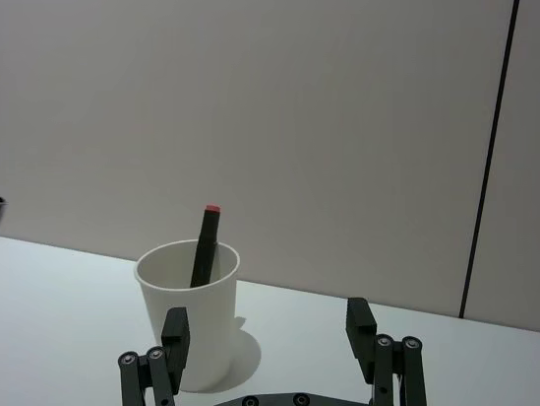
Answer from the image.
From the camera's viewpoint, is the spot at (365, 101) closer in than the spot at (218, 238)? Yes or no?
Answer: yes
What is the depth value of the spot at (110, 288) in cm? Digits only.
Answer: 49.5
Next, the distance between the spot at (48, 115) and the spot at (218, 238). Measure in cm. Digits only.
Answer: 29.3
Depth estimate for the spot at (48, 115), please. Measure in cm. Digits only.
Answer: 52.2
I'd like the distance from the camera to the spot at (515, 273). Measure in cm. Digits only.
Answer: 38.9
Find the depth of the spot at (527, 269). Measure in cm. Digits only.
Answer: 38.3
Depth to the spot at (401, 332), please. Measure in cm. Digits only.
Answer: 40.4
